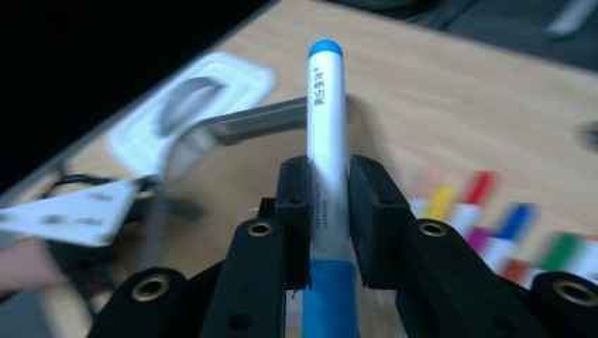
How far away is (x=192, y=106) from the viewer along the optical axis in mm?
473

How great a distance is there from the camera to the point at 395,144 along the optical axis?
357mm

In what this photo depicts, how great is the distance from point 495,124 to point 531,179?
7.5cm

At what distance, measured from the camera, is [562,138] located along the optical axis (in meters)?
0.318

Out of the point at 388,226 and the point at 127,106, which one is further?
the point at 127,106

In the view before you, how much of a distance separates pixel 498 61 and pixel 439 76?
7.8 cm

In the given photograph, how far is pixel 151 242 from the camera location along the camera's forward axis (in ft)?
0.692

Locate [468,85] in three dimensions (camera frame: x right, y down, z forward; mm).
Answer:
(215, -105, 384)

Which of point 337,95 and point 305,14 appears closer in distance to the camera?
point 337,95

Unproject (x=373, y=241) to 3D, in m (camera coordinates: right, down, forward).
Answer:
(0.018, 0.018, 0.076)

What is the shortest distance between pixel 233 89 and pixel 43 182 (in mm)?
317

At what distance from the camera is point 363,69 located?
0.440 m

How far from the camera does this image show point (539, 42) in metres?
1.200

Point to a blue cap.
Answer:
(330,297)

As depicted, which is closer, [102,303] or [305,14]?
[102,303]

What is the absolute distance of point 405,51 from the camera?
17.44 inches

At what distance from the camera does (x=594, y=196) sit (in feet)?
0.916

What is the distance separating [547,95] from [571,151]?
81 millimetres
